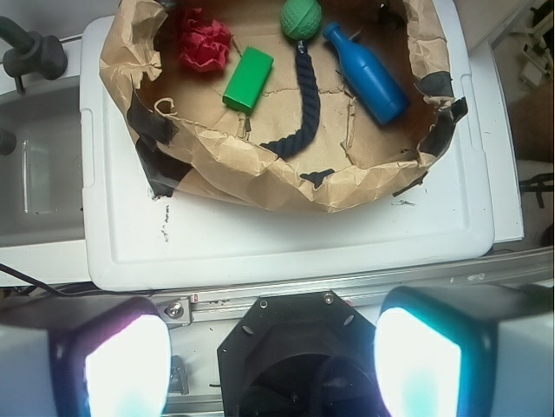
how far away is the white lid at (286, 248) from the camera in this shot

roughly 29.1 cm

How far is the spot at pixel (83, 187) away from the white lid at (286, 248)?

roughly 22.4 cm

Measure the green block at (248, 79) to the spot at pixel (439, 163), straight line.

roughly 21.4 cm

